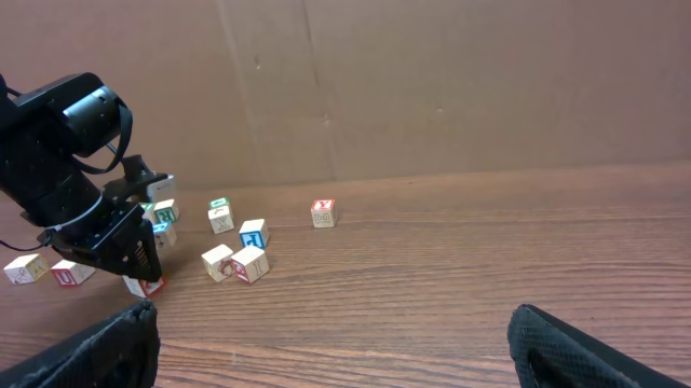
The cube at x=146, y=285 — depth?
Around 423 millimeters
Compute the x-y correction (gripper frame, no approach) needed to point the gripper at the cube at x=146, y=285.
Left: 241 millimeters, then down: 207 millimeters
